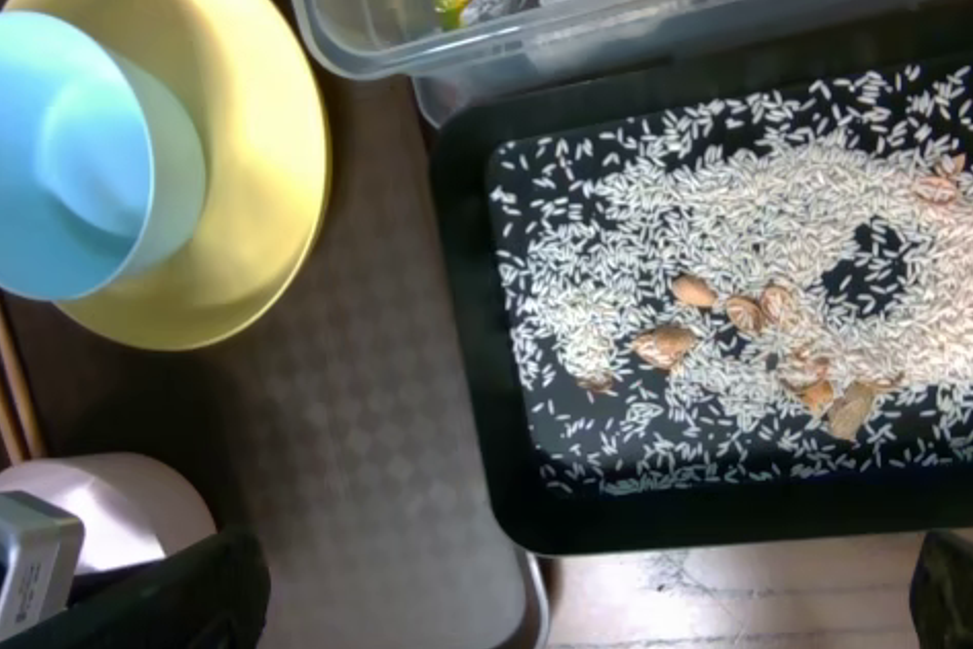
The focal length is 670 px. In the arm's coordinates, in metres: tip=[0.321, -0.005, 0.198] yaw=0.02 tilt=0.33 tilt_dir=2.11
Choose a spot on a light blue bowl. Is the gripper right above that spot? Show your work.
Light blue bowl: at (64, 138)
Going straight down, the gripper lands at: (660, 359)
Offset right in the image ≈ -0.295 m
Offset up in the image ≈ 0.100 m
Image right, in the arm's axes = (cos(yaw), sin(yaw)) = (cos(0.02), sin(0.02)) = (1.000, 0.020)
Image up, in the arm's axes = (-sin(yaw), cos(yaw)) = (-0.020, 1.000)
Move = offset right · image right + offset up · image up = -0.295 · (1.000, 0.020) + 0.100 · (-0.020, 1.000) = (-0.297, 0.094) m
Goal = tip + move = (0.321, -0.005) + (-0.297, 0.094) = (0.024, 0.089) m
Length of the move = √((-0.297)² + 0.094²) = 0.312 m
Lined up (within 0.02 m)? 0.312 ≥ 0.02, so no
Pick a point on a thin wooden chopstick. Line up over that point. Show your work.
Thin wooden chopstick: at (1, 405)
Going straight down, the gripper lands at: (660, 359)
Offset right in the image ≈ -0.357 m
Offset up in the image ≈ -0.039 m
Image right, in the arm's axes = (cos(yaw), sin(yaw)) = (cos(0.02), sin(0.02)) = (1.000, 0.020)
Image up, in the arm's axes = (-sin(yaw), cos(yaw)) = (-0.020, 1.000)
Move = offset right · image right + offset up · image up = -0.357 · (1.000, 0.020) + (-0.039) · (-0.020, 1.000) = (-0.356, -0.046) m
Goal = tip + move = (0.321, -0.005) + (-0.356, -0.046) = (-0.035, -0.051) m
Length of the move = √((-0.356)² + (-0.046)²) = 0.359 m
Already lined up (within 0.02 m)? 0.359 ≥ 0.02, so no
